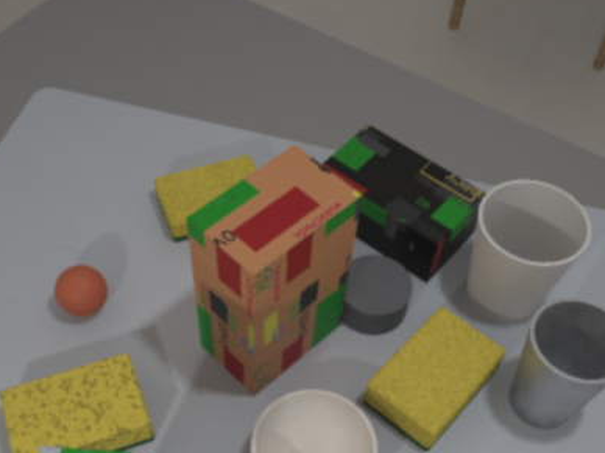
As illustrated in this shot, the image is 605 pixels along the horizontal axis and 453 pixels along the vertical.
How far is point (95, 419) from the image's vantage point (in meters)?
0.55

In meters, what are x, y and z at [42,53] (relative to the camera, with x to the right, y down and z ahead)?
(-0.279, -0.184, 0.860)

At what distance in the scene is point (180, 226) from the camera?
2.251ft

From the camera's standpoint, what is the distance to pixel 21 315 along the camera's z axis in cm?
64.5

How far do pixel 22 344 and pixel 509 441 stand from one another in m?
0.40

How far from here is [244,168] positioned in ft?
2.39

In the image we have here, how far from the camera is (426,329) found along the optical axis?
61.5 centimetres

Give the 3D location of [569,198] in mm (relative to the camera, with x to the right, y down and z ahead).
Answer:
(209, -21, 625)

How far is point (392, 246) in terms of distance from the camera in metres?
0.69

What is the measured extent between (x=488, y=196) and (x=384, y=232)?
0.327 ft

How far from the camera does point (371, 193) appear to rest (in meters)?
0.68

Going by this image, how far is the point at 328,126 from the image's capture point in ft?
2.65

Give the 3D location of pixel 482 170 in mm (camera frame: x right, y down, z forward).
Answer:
(175, -54, 778)

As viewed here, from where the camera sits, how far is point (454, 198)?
67.7 centimetres
